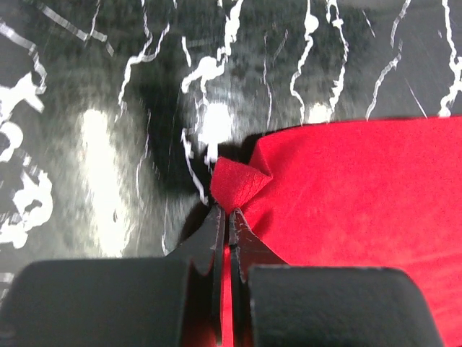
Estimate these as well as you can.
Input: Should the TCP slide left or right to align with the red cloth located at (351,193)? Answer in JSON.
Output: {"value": "right"}
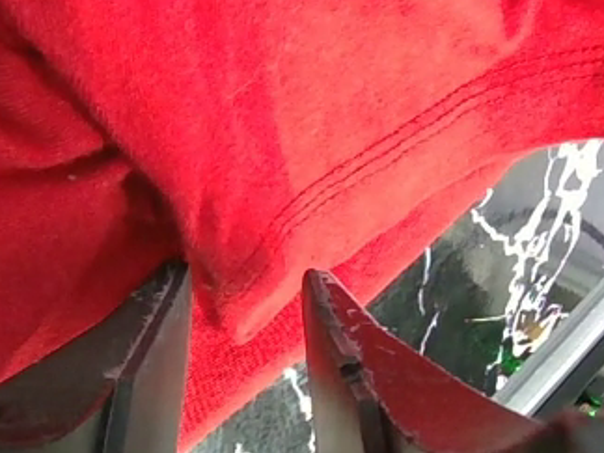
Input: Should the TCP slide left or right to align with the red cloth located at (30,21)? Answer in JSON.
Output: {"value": "left"}
